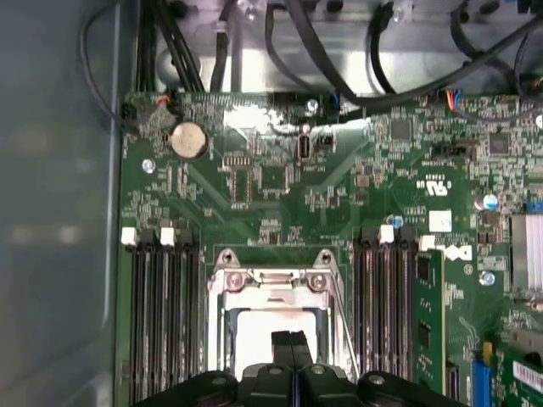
What's the distance from my viewpoint to the cpu at (251, 338)? I need it in mm.
180
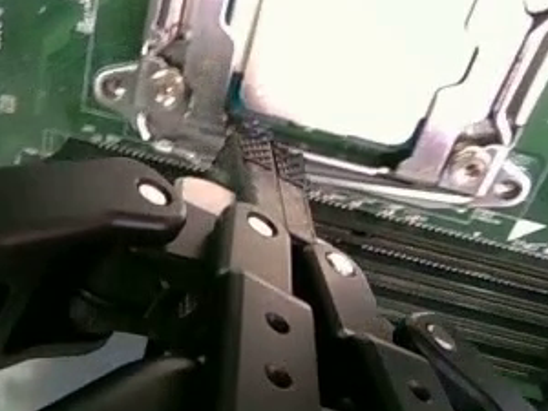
What's the distance from my viewpoint to the cpu at (368, 22)? I need it in mm.
147
